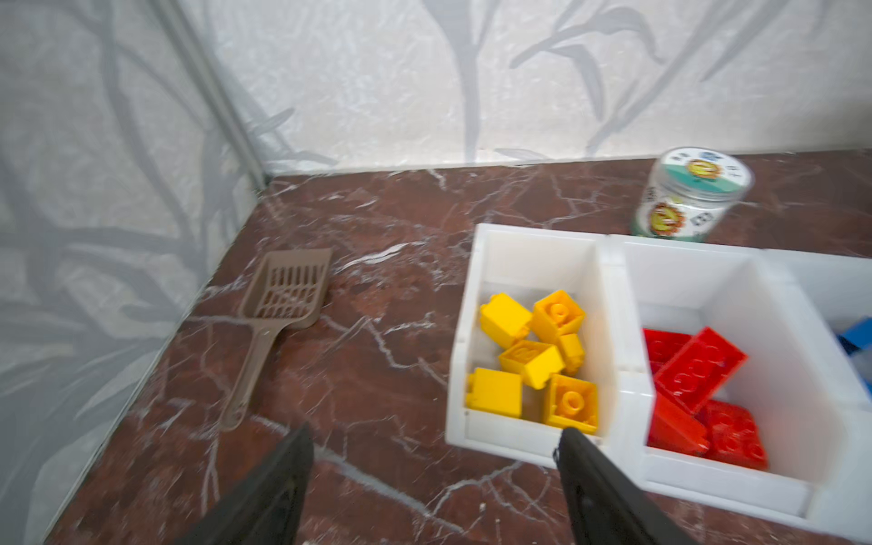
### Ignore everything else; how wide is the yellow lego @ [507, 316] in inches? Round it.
2 inches.

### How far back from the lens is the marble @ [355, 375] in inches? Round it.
12 inches.

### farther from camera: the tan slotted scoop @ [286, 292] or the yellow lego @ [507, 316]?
The tan slotted scoop.

